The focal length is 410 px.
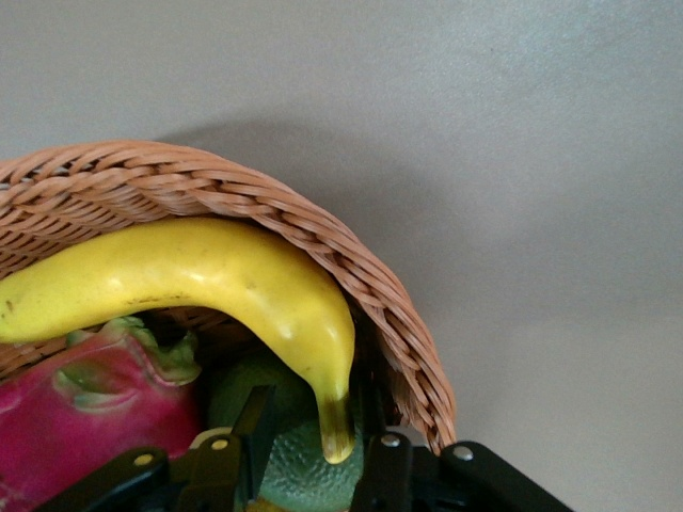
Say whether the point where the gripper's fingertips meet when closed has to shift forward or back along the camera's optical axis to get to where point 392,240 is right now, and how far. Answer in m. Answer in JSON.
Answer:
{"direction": "forward", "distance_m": 0.044}

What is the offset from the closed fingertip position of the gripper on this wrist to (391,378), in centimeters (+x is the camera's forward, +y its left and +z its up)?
(0.6, -3.0, 1.0)

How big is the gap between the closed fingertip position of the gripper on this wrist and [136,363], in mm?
77

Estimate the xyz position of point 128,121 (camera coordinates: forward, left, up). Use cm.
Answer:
(20.3, 10.7, 6.8)

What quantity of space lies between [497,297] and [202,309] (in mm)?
152

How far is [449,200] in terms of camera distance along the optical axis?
200 millimetres

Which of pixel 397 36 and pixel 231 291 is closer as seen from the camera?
pixel 231 291

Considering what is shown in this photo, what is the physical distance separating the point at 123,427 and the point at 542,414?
208 mm

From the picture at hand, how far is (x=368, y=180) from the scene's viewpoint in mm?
201

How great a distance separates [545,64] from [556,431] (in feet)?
0.629

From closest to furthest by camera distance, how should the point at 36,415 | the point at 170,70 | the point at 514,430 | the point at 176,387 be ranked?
the point at 36,415 → the point at 176,387 → the point at 170,70 → the point at 514,430

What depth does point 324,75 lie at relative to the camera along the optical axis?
0.621ft

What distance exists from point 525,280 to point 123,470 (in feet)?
0.608

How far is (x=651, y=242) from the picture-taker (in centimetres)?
19.7

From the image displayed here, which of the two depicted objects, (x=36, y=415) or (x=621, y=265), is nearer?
(x=36, y=415)

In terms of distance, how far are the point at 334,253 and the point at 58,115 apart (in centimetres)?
16.8

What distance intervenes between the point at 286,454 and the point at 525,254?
5.66 inches

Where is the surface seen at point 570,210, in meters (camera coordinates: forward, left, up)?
(0.196, -0.108, 0.022)

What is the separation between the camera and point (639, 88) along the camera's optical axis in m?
0.179

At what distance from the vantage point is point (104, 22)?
0.191 meters

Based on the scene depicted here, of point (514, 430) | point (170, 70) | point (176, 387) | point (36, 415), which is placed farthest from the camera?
point (514, 430)

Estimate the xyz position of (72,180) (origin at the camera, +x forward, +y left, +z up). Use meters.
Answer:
(0.145, 0.096, 0.027)

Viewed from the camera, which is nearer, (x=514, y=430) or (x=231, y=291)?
(x=231, y=291)

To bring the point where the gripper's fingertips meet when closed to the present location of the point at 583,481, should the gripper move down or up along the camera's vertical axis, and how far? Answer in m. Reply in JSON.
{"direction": "down", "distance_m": 0.070}

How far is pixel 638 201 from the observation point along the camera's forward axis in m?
0.192

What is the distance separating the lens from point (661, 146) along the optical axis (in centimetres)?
18.5

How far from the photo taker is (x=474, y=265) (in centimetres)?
20.8
